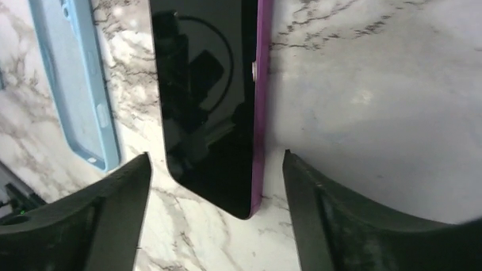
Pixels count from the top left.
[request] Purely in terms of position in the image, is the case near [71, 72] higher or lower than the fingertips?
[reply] higher
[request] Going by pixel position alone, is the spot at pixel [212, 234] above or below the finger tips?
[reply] below
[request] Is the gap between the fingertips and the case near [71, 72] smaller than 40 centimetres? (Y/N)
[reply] Y
